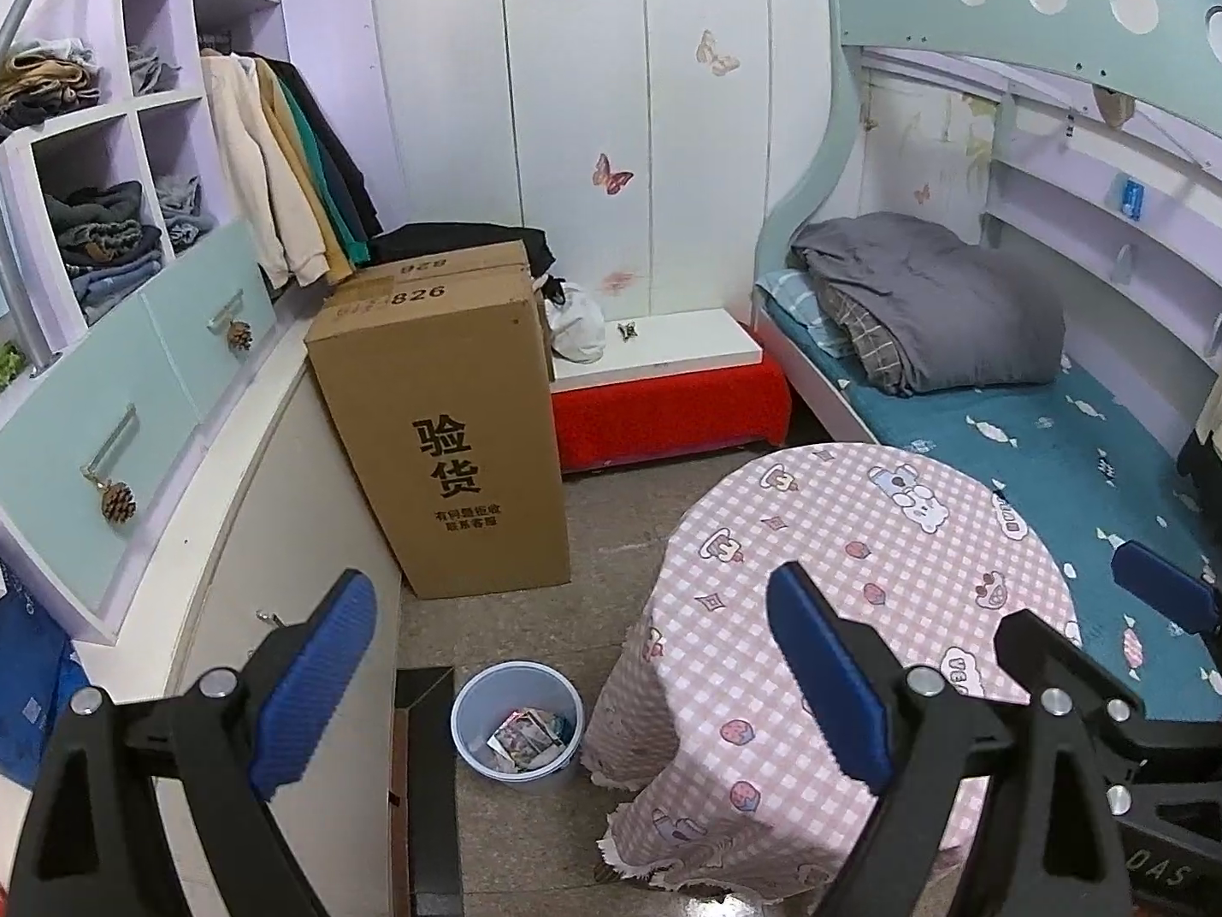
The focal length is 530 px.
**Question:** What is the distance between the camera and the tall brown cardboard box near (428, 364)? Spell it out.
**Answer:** ninety-three centimetres

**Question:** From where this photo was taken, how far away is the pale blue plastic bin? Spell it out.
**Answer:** ninety-seven centimetres

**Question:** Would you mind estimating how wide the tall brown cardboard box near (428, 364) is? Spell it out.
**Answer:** forty-four centimetres

